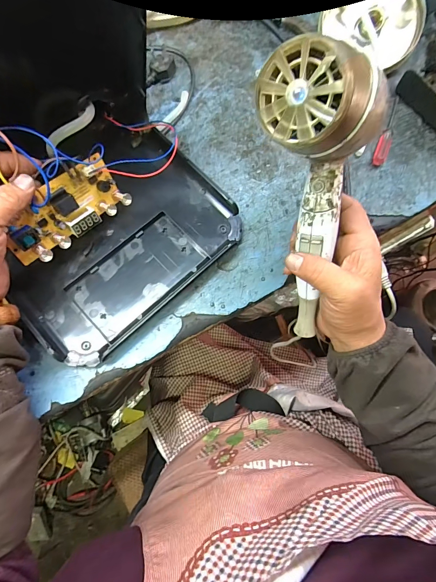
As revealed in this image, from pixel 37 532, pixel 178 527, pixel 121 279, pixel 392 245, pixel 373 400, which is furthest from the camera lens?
pixel 37 532

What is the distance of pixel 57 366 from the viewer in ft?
1.12

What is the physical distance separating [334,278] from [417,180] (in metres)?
0.25

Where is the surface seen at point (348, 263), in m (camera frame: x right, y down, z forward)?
(0.122, -0.025, 0.302)

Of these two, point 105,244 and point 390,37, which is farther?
point 390,37

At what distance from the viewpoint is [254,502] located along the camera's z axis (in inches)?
10.58

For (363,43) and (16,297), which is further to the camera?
(363,43)

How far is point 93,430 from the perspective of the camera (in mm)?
1000

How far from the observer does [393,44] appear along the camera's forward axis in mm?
453

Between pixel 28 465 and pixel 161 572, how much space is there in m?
0.16

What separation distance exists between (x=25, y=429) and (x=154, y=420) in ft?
0.96

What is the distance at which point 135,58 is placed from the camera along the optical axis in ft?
1.05

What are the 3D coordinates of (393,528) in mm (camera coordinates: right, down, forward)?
(101, 137, 187)

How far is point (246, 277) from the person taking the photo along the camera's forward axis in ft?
1.24

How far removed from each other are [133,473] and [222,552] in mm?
450

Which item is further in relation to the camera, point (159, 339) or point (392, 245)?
point (392, 245)

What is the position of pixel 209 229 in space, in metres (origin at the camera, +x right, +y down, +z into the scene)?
(-0.011, -0.074, 0.387)

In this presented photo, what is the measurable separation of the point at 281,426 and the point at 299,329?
14.5 centimetres

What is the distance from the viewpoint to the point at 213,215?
1.284 ft

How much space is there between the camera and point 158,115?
43.9 cm

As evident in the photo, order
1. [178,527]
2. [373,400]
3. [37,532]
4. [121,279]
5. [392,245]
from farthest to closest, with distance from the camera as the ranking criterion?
[37,532], [392,245], [121,279], [373,400], [178,527]

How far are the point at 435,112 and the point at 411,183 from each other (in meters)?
0.11

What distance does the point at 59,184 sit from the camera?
32.2 cm
